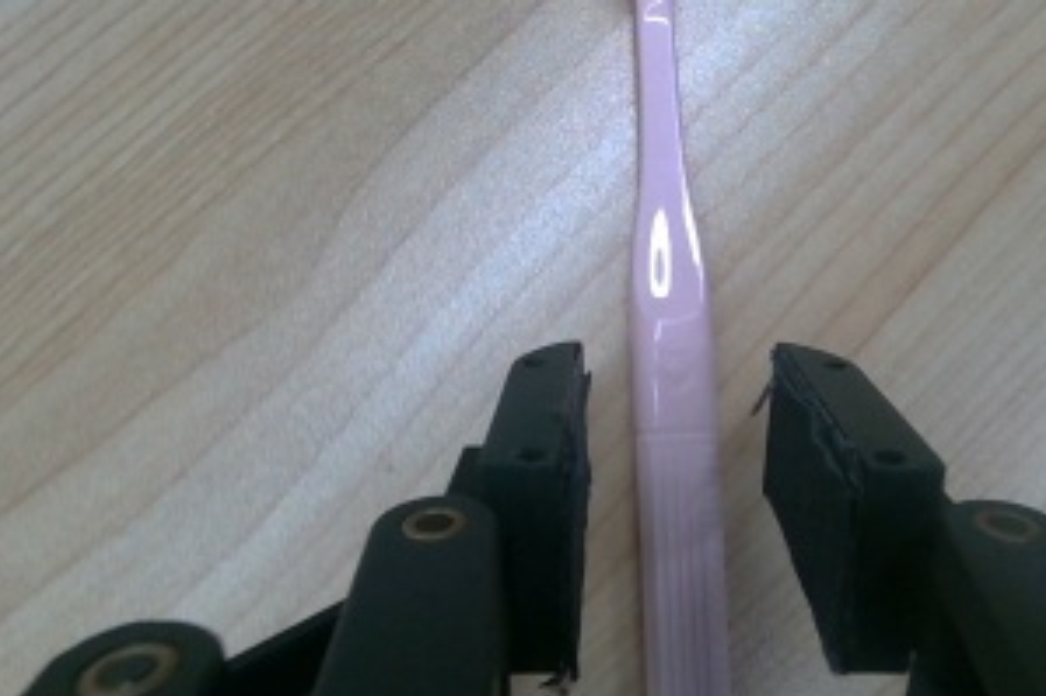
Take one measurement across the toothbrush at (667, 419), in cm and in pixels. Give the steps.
Real size: about 1.3 cm
Endpoints: (638, 421), (715, 418)
Size in the image = sqrt((715 - 638)^2 + (421 - 418)^2) = 77 px
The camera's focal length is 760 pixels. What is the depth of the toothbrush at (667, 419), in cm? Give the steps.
Distance from the camera = focal length * real size / size in the image = 760 * 1.3 / 77 = 12.8 cm
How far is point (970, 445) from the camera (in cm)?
12.9
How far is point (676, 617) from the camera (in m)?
0.124
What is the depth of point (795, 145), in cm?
12.8
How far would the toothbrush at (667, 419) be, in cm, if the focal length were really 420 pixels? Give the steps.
Distance from the camera = focal length * real size / size in the image = 420 * 1.3 / 77 = 7.1 cm
